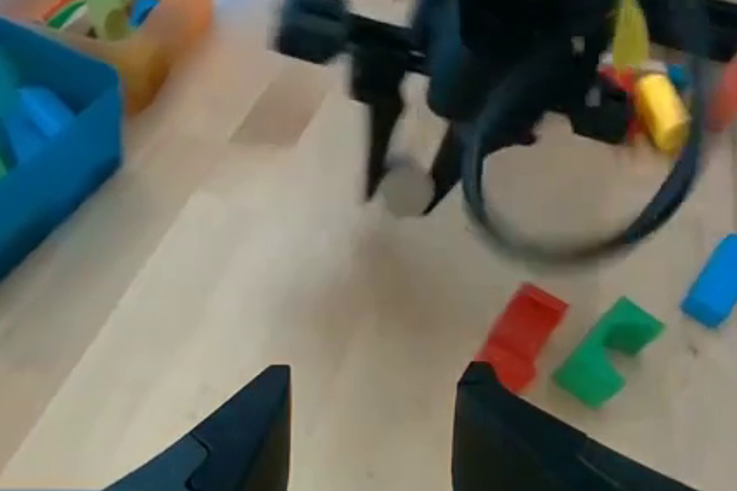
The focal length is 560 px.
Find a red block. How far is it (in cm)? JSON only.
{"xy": [533, 312], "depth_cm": 33.4}
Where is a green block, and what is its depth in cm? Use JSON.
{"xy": [627, 327], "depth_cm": 32.7}
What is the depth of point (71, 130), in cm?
33.2
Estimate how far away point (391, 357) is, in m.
0.335
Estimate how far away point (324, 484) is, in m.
0.292
